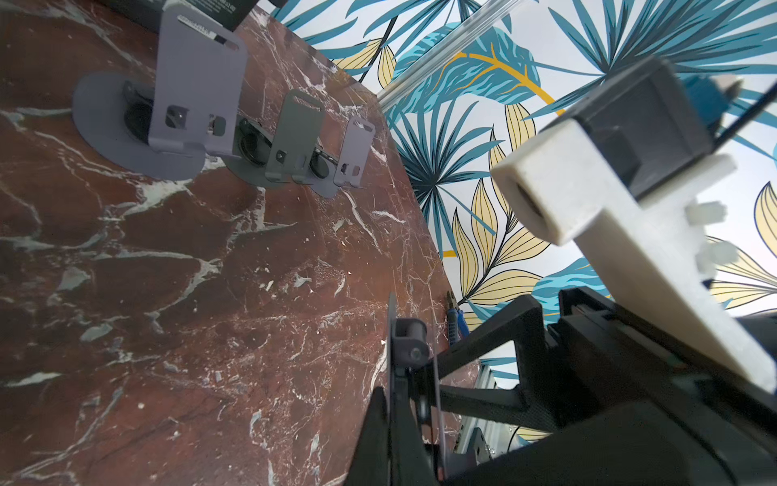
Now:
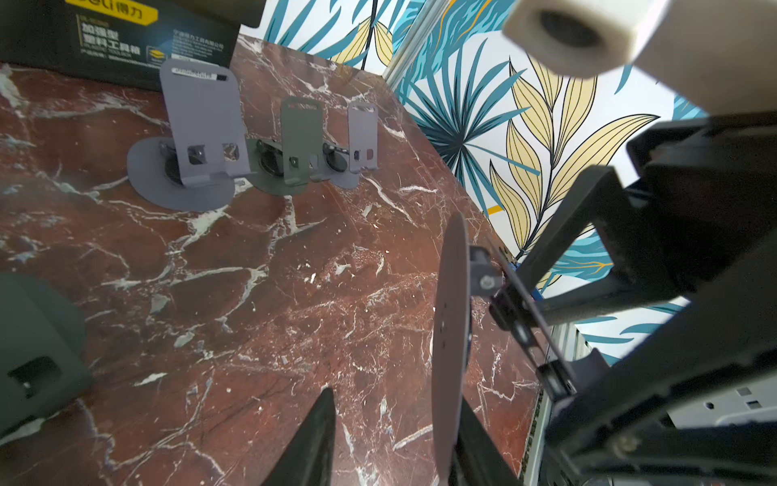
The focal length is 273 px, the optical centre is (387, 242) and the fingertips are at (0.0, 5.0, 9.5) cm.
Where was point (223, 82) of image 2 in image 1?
[230, 50]
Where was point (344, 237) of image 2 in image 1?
[310, 247]
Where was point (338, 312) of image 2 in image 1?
[288, 328]
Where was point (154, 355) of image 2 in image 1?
[48, 348]
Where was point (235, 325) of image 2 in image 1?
[168, 324]
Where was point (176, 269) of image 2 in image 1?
[108, 241]
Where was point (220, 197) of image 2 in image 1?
[185, 168]
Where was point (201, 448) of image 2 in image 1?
[84, 482]
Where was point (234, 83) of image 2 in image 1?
[244, 56]
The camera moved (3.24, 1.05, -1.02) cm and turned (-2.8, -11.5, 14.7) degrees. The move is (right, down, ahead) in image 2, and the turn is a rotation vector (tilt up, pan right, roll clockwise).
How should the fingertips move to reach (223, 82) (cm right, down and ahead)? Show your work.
In image 1: (230, 50)
Lens distortion: small, but non-square pixels can throw off triangulation
Depth by eye ≈ 22.2 cm
Right of the camera ≈ -13.4 cm
Down from the camera ≈ -12.2 cm
Offset = (right, down, depth) - fingertips = (-13.4, -12.2, 22.2) - (0.0, 5.0, 9.5) = (-13.4, -17.2, 12.7) cm
Would closing now pinch that exact spot? no
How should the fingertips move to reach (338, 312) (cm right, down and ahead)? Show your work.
In image 1: (288, 328)
Lens distortion: small
Without the rotation = (288, 328) rotated by (2.8, 11.5, -14.7) degrees = (369, 325)
Shift in x = 369 - 338 = 31 px
Pixels from centre = 369 - 387 = -18 px
Depth = (focal length · move right - pixels from centre · move ahead) / shift = (273 · 3.24 - (-18) · (-1.02)) / 31 = (884.52 - 18.36) / 31 = 866.16 / 31 = 27.9 cm
Right of the camera ≈ -5.0 cm
Down from the camera ≈ 6.7 cm
Offset = (right, down, depth) - fingertips = (-5.0, 6.7, 27.9) - (0.0, 5.0, 9.5) = (-5.0, 1.7, 18.4) cm
Would closing now pinch that exact spot? no
